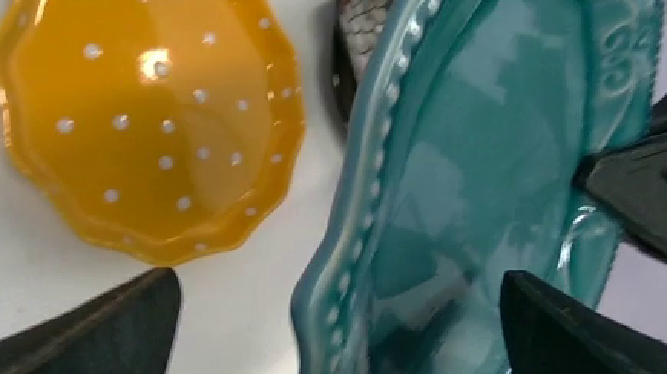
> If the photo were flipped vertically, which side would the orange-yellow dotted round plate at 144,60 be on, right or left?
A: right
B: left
B: left
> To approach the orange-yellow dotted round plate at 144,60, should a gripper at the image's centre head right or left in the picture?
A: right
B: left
B: left
